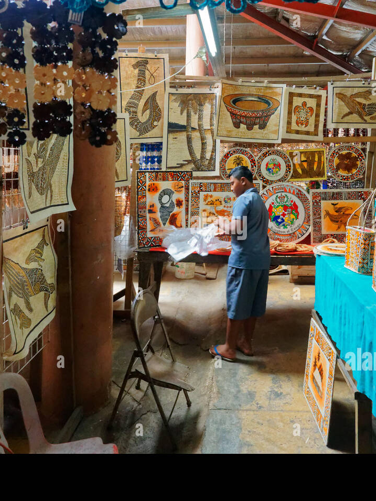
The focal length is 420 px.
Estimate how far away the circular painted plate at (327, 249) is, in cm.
379.3
